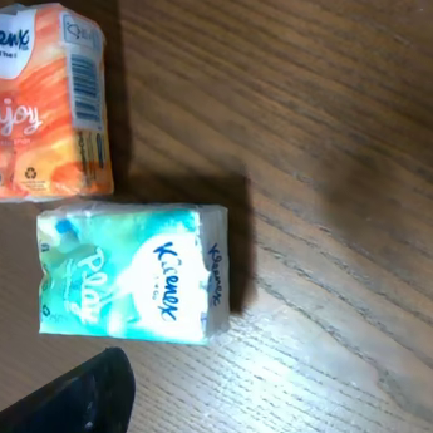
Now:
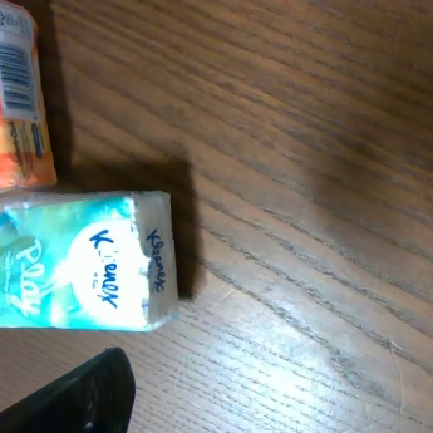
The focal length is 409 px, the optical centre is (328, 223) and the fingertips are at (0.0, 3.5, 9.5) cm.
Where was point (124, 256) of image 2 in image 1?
[186, 269]
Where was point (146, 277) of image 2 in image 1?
[205, 291]
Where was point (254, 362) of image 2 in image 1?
[300, 379]
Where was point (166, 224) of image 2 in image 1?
[223, 238]
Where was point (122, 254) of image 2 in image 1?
[184, 266]
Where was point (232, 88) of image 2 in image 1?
[295, 108]
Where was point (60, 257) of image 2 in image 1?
[123, 267]
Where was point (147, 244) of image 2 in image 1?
[208, 257]
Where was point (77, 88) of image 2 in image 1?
[139, 101]
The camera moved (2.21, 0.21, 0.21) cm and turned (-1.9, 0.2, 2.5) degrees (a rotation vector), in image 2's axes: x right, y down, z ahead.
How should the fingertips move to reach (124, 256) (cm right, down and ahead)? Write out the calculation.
Match in image 1: (186, 269)
Lens distortion: small
With the camera's turn undone = (186, 269) rotated by (1.9, -0.2, -2.5) degrees = (187, 262)
Disparity in x = 187 - 124 = 63 px
Pixels from centre = 187 - 328 = -141 px
Depth = (focal length · move right - pixels from centre · move ahead) / disparity = (409 · 2.21 - (-141) · 0.21) / 63 = (903.89 - (-29.61)) / 63 = 933.5 / 63 = 14.8 cm
Right of the camera = (x - centre x) · depth / focal length = (124 - 328) · 14.8 / 409 = -7.4 cm
Down from the camera = (y - centre y) · depth / focal length = (256 - 223) · 14.8 / 409 = 1.2 cm
Offset = (right, down, depth) - fingertips = (-7.4, 1.2, 14.8) - (0.0, 3.5, 9.5) = (-7.4, -2.3, 5.3) cm
Is that point where the fingertips would close? no
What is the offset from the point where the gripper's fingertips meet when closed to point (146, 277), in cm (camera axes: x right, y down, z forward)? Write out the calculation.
Match in image 1: (205, 291)
Lens distortion: small
With the camera's turn undone = (205, 291) rotated by (1.9, -0.2, -2.5) degrees = (207, 282)
Disparity in x = 207 - 146 = 61 px
Pixels from centre = 207 - 328 = -121 px
Depth = (focal length · move right - pixels from centre · move ahead) / disparity = (409 · 2.21 - (-121) · 0.21) / 61 = (903.89 - (-25.41)) / 61 = 929.3 / 61 = 15.2 cm
Right of the camera = (x - centre x) · depth / focal length = (146 - 328) · 15.2 / 409 = -6.8 cm
Down from the camera = (y - centre y) · depth / focal length = (277 - 223) · 15.2 / 409 = 2.0 cm
Offset = (right, down, depth) - fingertips = (-6.8, 2.0, 15.2) - (0.0, 3.5, 9.5) = (-6.8, -1.5, 5.7) cm
Is that point where the fingertips would close? no
